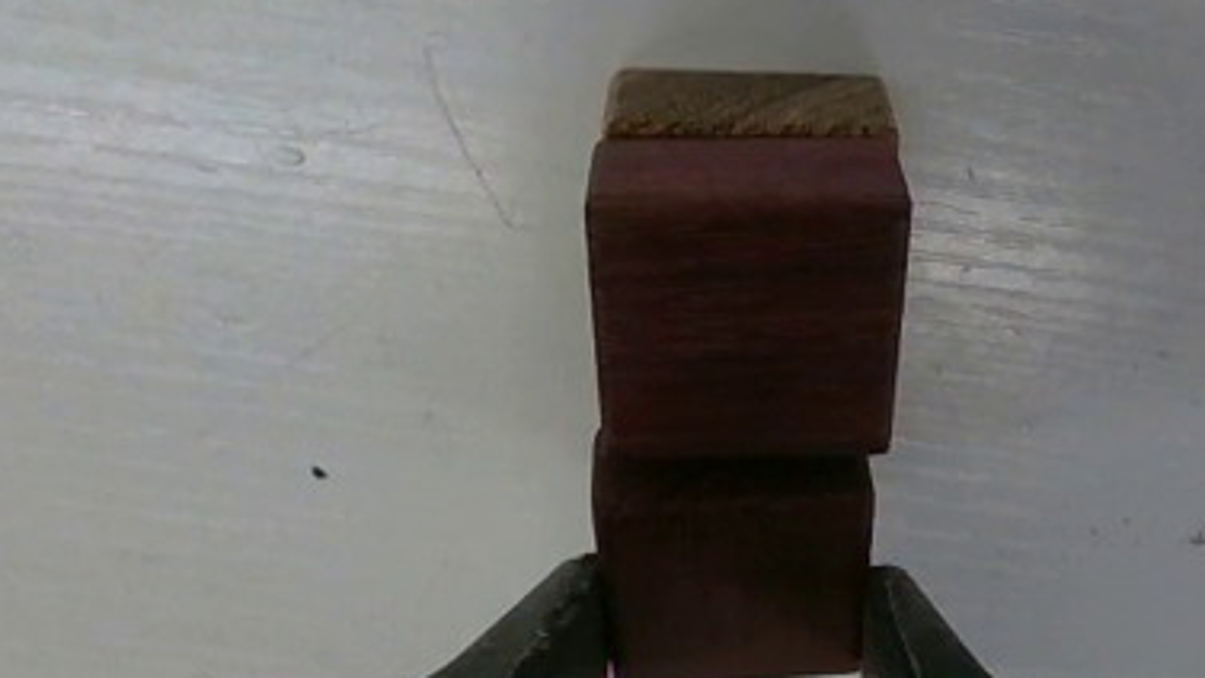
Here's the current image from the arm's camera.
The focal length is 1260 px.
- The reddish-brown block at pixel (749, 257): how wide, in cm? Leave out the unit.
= 2.9
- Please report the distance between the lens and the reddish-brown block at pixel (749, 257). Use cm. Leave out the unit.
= 11.7
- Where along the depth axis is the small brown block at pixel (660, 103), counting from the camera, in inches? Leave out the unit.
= 5.0
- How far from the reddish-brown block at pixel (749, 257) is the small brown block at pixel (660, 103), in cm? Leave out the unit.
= 2.3
